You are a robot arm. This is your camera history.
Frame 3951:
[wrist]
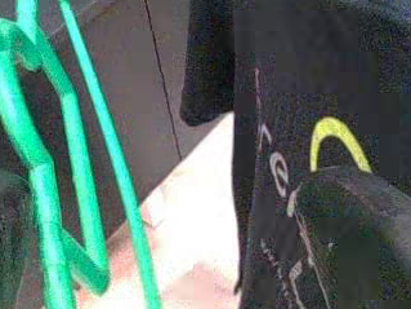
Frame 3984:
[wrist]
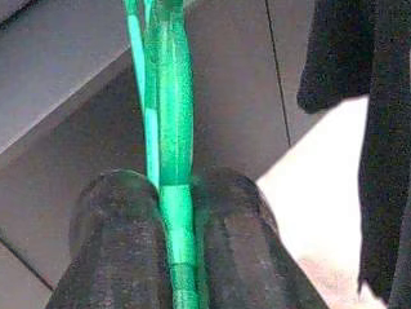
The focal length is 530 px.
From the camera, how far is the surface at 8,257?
0.471 metres
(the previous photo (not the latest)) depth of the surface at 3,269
0.074 metres
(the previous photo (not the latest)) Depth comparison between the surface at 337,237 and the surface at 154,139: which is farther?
the surface at 154,139
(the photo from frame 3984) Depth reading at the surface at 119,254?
0.066 metres
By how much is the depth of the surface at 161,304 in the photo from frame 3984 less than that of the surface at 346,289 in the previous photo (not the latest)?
0.024 metres
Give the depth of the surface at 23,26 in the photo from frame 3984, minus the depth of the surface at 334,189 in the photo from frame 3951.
0.436 metres
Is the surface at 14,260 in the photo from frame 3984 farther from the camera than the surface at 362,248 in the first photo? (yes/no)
yes
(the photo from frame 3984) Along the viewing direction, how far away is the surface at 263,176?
0.874 metres
